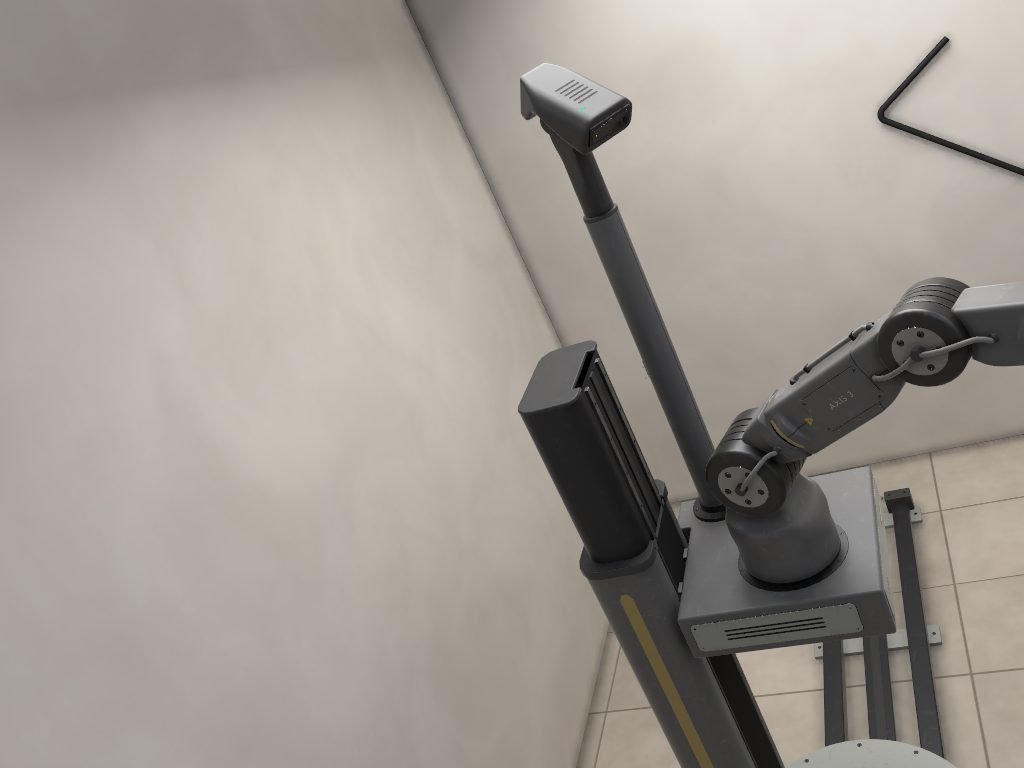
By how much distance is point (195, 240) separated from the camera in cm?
164.3

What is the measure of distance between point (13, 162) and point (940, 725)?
2069mm

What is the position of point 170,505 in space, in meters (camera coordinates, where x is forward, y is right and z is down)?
(1.453, -0.512, 0.182)

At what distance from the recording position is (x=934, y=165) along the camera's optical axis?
250.0 centimetres

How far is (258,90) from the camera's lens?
1913 millimetres

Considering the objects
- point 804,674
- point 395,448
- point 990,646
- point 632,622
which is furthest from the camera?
point 804,674

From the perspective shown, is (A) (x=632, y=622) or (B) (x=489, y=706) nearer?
(A) (x=632, y=622)

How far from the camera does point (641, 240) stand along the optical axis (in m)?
2.807

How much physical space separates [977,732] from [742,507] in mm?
1147

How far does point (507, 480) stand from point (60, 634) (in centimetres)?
137.4

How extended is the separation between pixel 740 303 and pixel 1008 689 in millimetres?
1221

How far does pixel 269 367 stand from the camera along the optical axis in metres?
1.739

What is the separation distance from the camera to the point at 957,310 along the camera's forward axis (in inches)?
41.11

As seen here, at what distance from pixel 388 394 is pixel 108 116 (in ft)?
2.610

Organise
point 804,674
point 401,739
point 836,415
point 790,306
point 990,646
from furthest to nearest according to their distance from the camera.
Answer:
point 790,306
point 804,674
point 990,646
point 401,739
point 836,415

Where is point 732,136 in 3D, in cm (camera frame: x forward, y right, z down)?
(259.0, 58.9, -66.1)

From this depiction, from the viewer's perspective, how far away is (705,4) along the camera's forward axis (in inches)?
96.00

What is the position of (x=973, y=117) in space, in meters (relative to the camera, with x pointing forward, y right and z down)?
(2.418, 1.151, -0.664)

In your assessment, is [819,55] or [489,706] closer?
[489,706]

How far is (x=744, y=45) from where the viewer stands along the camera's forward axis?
97.06 inches

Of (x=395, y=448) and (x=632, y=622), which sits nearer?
(x=632, y=622)

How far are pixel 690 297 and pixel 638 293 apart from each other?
1491mm

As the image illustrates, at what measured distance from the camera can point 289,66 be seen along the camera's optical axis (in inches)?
80.08
